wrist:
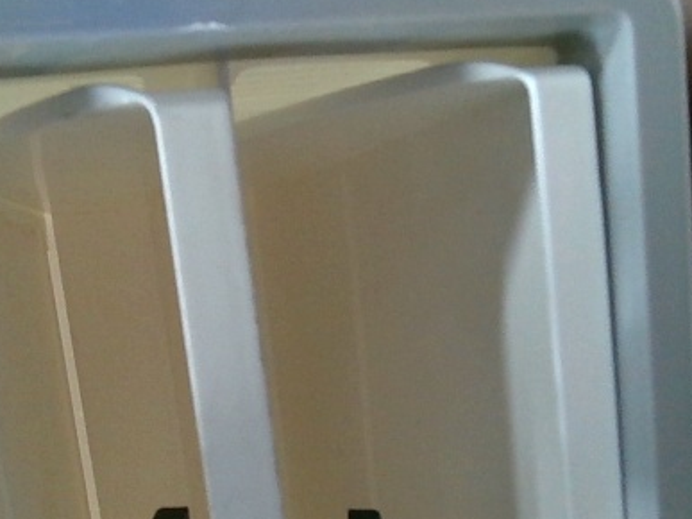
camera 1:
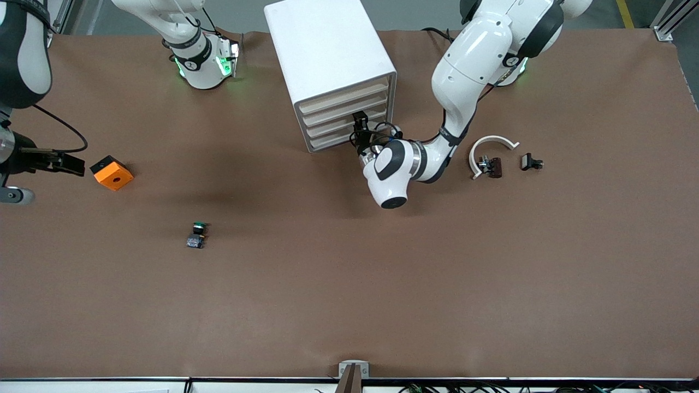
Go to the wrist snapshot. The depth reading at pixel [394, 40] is 11.5 cm.
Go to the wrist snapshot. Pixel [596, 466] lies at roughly 12.9 cm from the camera.
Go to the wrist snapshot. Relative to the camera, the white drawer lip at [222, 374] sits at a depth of 10.7 cm.
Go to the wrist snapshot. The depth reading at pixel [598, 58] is 12.7 cm.
